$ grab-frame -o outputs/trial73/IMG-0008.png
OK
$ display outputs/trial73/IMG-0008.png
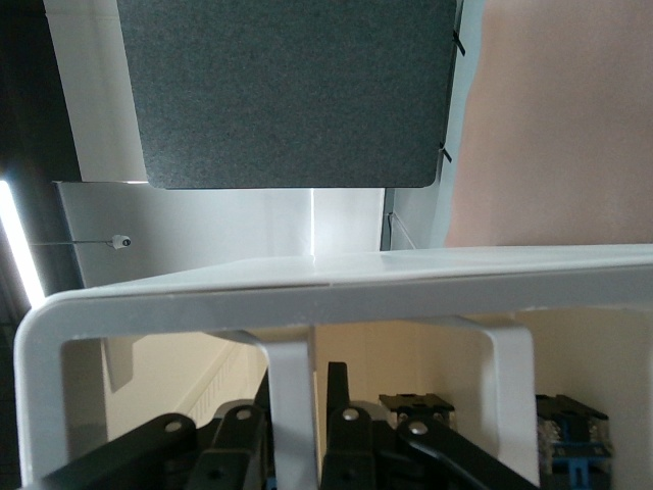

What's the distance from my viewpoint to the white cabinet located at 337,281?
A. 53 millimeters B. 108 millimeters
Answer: B.
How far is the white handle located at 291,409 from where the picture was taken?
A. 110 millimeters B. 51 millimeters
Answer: A.
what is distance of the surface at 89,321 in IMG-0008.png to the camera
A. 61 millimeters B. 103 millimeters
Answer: B.
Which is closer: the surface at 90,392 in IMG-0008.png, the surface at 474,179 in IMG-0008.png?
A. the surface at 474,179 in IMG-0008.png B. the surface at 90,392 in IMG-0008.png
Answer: B.
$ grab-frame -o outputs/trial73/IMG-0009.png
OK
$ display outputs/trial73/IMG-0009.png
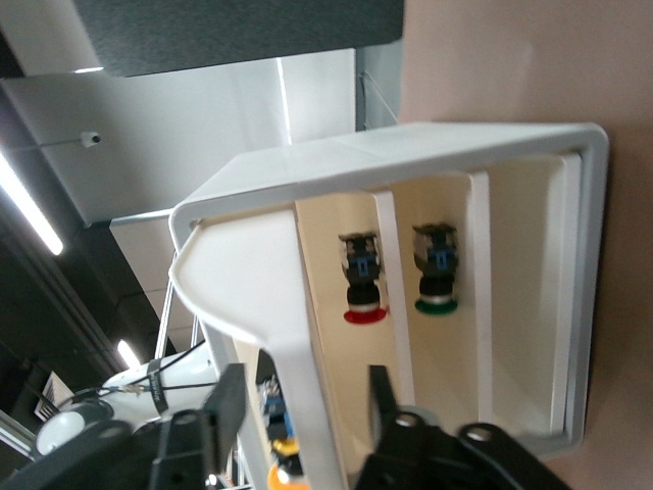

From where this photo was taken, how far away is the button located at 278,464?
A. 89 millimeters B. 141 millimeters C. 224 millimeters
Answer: C.
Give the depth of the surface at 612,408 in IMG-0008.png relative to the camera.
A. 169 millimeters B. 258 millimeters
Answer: A.
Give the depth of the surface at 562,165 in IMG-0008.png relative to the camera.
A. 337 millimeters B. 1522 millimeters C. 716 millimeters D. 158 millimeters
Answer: A.
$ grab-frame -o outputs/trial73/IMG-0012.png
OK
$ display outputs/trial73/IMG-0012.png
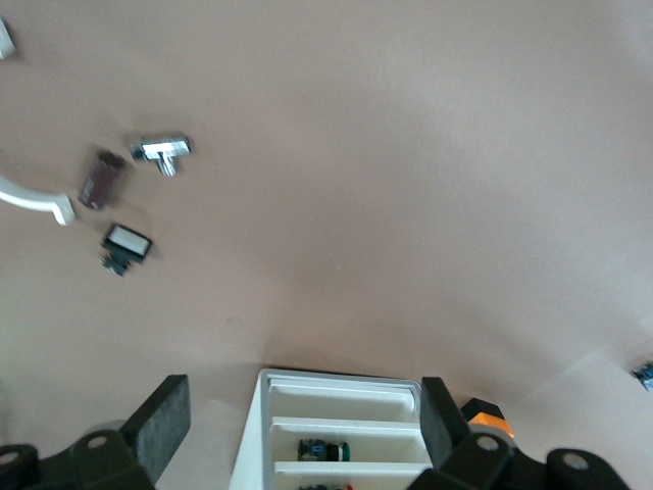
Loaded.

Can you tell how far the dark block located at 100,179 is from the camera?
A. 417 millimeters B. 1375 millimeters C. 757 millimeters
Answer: A.
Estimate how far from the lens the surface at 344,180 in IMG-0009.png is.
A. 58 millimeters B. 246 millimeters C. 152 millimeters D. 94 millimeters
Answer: B.
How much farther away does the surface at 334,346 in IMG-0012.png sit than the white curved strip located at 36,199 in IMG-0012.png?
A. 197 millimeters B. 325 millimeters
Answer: A.
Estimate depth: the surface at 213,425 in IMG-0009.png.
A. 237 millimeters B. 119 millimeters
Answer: B.
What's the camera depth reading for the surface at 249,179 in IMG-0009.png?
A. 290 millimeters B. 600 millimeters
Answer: A.
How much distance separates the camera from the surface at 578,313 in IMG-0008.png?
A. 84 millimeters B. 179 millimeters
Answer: B.
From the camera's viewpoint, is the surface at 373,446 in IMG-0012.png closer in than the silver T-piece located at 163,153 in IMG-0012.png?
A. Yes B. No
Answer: B.
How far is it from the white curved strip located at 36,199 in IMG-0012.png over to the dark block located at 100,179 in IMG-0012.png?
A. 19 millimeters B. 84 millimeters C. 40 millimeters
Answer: B.
